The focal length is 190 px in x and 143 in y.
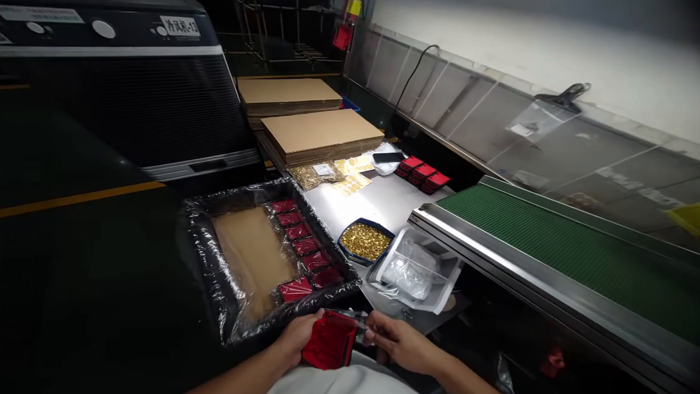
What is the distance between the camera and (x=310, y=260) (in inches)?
25.14

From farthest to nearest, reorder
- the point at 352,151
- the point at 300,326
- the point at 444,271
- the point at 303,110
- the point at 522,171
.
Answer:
1. the point at 303,110
2. the point at 352,151
3. the point at 522,171
4. the point at 444,271
5. the point at 300,326

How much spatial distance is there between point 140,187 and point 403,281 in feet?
5.491

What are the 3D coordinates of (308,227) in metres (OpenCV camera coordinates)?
(-0.147, 0.143, 0.658)

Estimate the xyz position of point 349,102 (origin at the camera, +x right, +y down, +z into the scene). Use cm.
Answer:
(-0.7, -77.0, 122.2)

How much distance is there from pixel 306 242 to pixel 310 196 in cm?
26.9

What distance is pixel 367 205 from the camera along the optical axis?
0.866 meters

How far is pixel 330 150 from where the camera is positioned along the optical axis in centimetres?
88.2

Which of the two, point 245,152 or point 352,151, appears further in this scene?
point 245,152

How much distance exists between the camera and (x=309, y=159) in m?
0.861

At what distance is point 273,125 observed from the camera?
17.087 feet

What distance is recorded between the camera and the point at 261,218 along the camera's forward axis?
743mm

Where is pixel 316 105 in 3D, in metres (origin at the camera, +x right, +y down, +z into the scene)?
(-0.183, -0.650, 1.053)

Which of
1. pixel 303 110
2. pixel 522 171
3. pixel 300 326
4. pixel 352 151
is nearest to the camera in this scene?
pixel 300 326

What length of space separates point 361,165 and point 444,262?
2.065 feet

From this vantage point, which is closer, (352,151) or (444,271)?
(444,271)

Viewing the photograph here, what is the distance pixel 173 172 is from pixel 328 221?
994mm

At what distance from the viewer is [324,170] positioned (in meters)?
0.843

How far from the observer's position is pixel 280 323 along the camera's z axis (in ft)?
1.368

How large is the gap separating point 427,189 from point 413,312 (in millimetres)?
640

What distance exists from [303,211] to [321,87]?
98.6 centimetres

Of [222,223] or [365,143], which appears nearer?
[222,223]

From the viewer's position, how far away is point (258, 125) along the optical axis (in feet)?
3.179
